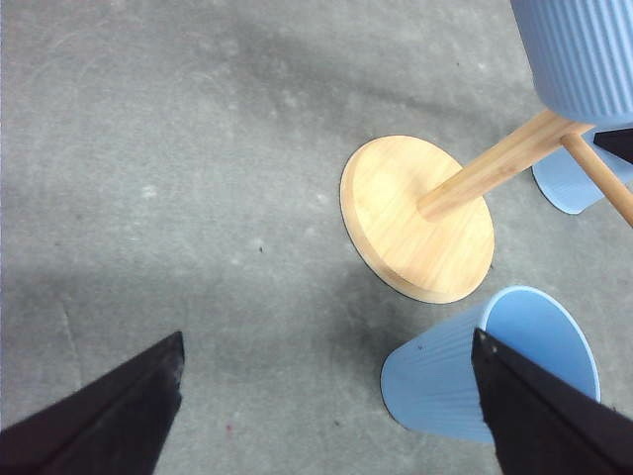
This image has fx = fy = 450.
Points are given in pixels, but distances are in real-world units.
From pixel (150, 103) to pixel (514, 185) it is 35.7cm.
The camera is separated from pixel (7, 172) by 25.6cm.
The camera depth at pixel (493, 31) is 58.1cm.
Along the camera's viewing axis, pixel (119, 198) is 27.9cm out.
